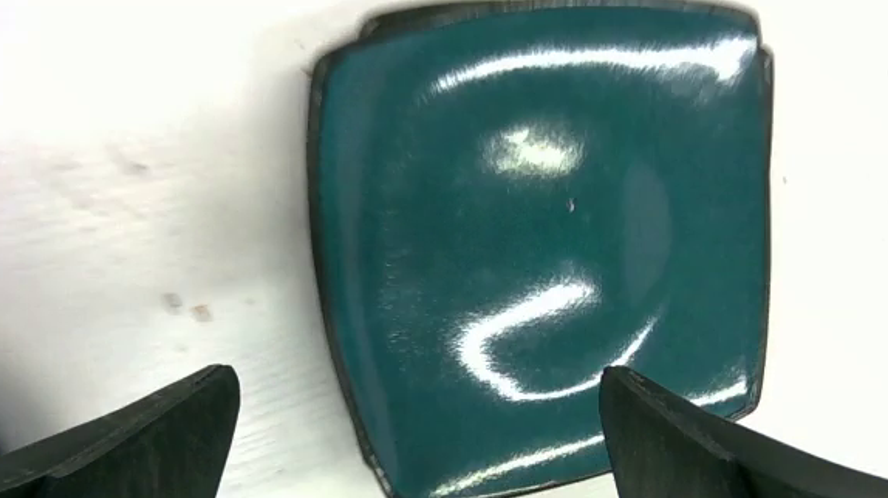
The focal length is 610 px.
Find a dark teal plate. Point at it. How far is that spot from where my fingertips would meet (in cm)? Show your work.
Where the fingertips would meet: at (416, 378), depth ≈ 14.9 cm
Dark teal plate: at (540, 172), depth ≈ 23.9 cm
Ahead = object depth - fingertip depth = 23.9 - 14.9 = 9.0 cm
Right of the fingertips ≈ 4.5 cm
Down from the fingertips ≈ -7.1 cm
Total distance = √(ahead² + right² + down²) = √(9.0² + 4.5² + (-7.1)²) = 12.3 cm
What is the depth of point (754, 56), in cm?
25.1
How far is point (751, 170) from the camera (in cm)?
26.5
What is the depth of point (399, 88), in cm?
21.8
